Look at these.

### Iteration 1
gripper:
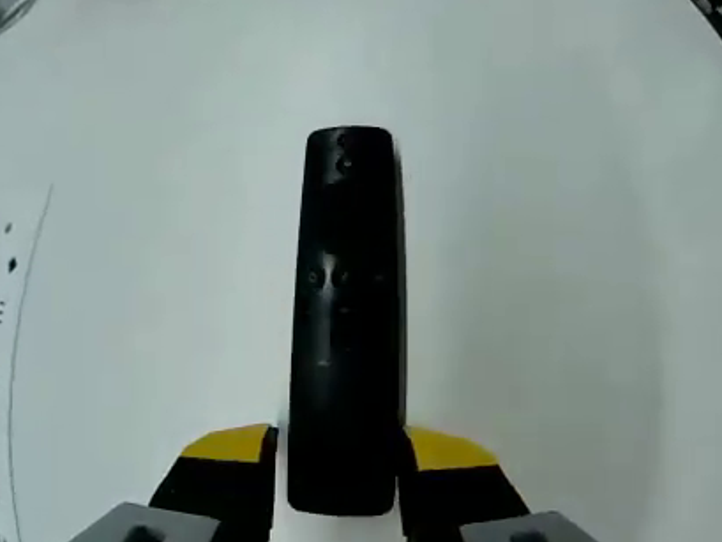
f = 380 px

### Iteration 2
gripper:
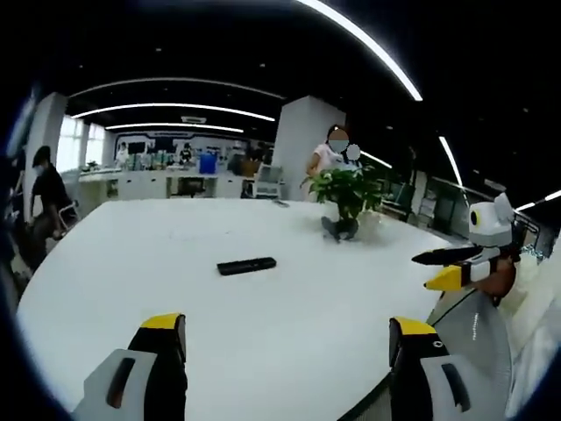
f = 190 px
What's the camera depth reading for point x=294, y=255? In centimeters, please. About 53.8 centimetres.
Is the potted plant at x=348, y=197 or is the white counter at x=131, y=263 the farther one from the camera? The potted plant, I'd say.
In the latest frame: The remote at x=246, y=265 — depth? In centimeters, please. Around 42.5 centimetres.
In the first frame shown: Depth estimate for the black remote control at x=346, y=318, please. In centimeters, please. Roughly 12.7 centimetres from the viewpoint.
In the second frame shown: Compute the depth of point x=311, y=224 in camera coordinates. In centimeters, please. 85.9 centimetres or so.
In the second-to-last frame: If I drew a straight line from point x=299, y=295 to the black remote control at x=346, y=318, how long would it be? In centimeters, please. ~2.2 centimetres
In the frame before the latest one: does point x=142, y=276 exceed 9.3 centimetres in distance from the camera yes
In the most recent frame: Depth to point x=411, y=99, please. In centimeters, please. It's roughly 183.9 centimetres from the lens.
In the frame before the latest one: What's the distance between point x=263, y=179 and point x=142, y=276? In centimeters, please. About 7.8 centimetres apart.
